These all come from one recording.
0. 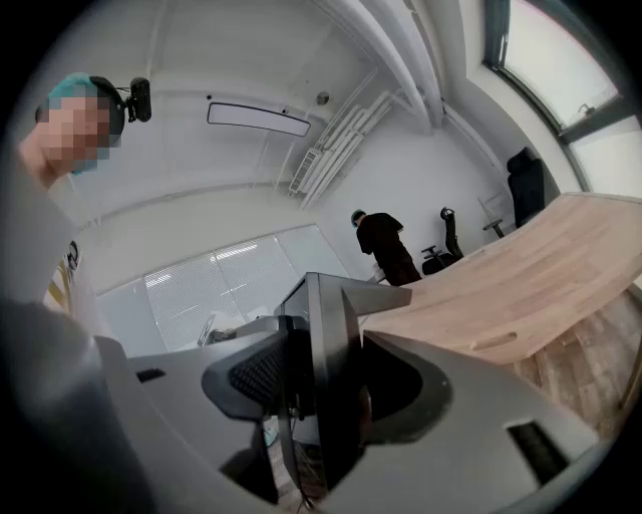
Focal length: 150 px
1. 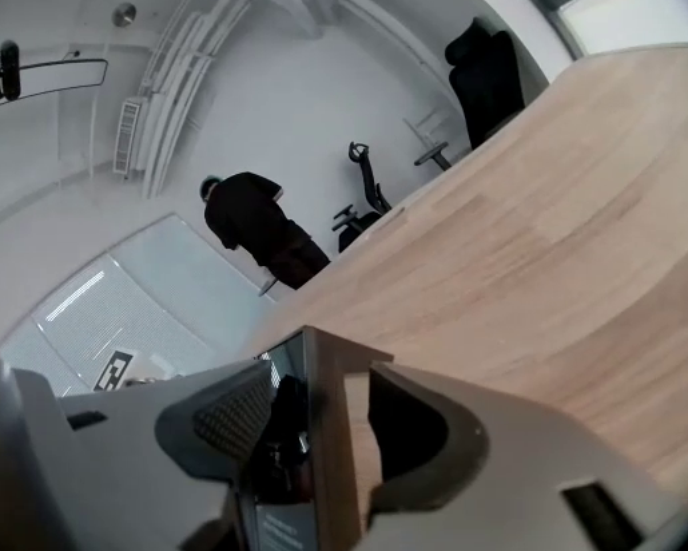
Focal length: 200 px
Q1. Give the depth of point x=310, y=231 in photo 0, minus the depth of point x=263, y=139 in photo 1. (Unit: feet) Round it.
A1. 5 ft

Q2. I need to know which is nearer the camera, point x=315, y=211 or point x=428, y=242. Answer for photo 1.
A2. point x=428, y=242

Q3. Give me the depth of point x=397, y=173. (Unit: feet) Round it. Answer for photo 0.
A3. roughly 7 ft

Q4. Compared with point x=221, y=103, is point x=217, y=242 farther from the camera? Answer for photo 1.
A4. yes

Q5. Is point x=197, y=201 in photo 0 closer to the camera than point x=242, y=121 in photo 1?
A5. no

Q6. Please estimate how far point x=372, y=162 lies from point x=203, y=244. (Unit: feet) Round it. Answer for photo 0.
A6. roughly 10 ft

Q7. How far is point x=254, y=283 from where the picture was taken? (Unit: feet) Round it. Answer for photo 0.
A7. roughly 7 ft

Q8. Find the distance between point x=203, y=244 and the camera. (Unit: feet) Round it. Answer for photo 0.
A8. roughly 6 ft

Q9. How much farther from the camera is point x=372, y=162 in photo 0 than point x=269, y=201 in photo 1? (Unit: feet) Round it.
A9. 4 ft

